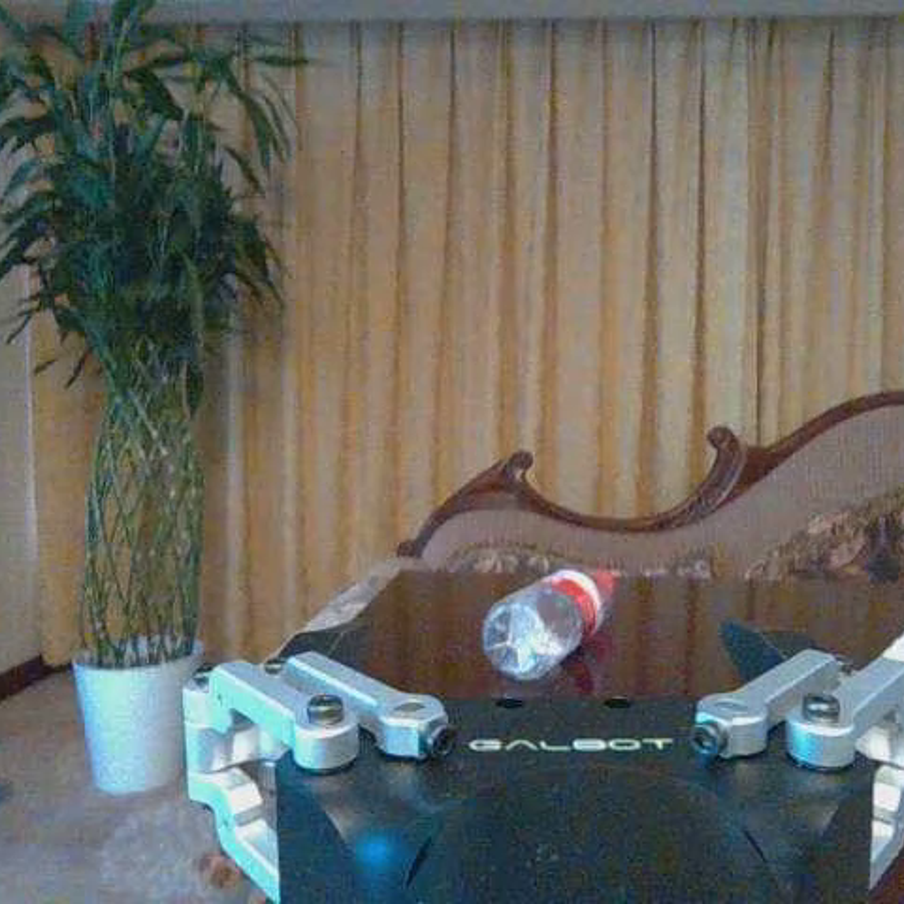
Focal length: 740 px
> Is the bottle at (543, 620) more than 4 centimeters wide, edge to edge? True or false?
true
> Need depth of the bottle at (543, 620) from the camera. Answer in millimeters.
560
